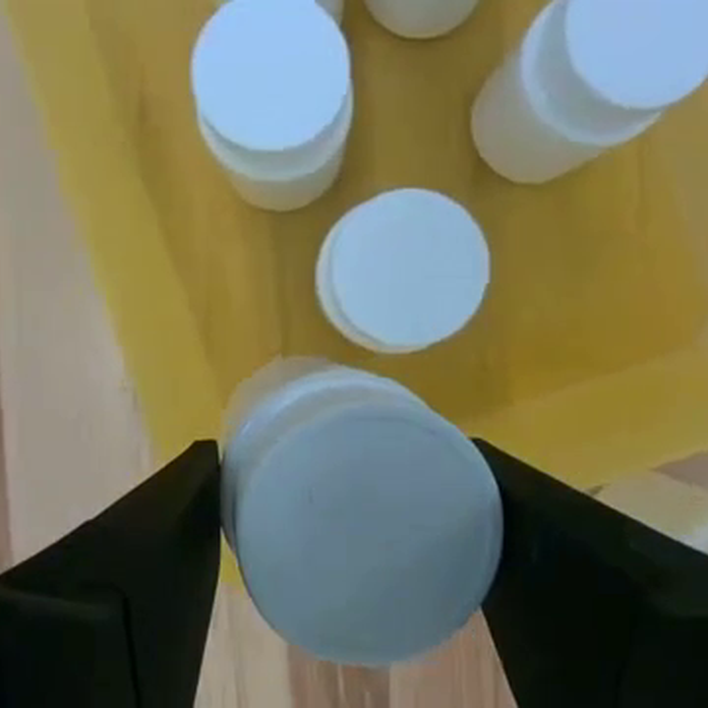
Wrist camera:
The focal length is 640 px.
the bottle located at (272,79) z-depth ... 141 mm
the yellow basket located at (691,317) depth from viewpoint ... 214 mm
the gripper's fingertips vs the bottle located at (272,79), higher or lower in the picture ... lower
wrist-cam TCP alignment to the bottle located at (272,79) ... left: 14 mm; up: 66 mm
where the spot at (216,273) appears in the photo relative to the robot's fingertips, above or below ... above
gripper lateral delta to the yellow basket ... right: 126 mm
